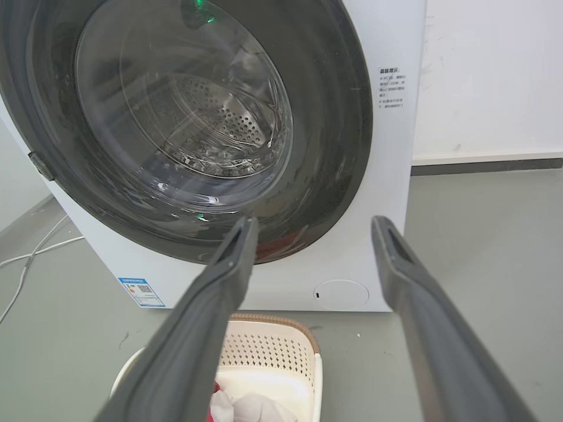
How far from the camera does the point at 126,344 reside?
0.708 m

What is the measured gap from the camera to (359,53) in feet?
0.927

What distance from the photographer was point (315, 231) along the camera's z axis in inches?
16.99

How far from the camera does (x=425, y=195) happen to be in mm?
920

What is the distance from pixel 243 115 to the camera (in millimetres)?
444

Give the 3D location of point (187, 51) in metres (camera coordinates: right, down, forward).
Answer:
(-0.125, -0.213, 0.396)

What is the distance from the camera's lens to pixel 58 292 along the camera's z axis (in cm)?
91.1

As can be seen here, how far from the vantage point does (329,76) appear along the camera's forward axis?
30.2 centimetres

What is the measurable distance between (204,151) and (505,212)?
838 millimetres

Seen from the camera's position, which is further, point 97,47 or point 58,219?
point 58,219

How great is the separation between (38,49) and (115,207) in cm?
23.3

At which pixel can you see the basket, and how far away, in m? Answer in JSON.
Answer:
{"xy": [272, 351], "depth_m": 0.553}

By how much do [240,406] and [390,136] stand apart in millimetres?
514

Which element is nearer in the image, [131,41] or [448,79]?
[131,41]

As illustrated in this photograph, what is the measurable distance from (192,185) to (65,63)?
0.228 m

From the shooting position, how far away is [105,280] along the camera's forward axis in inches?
35.90

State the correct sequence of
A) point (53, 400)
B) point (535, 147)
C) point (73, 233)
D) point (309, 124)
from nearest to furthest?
point (309, 124) < point (53, 400) < point (535, 147) < point (73, 233)

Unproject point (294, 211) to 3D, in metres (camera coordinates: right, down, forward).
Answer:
(0.020, 0.001, 0.432)
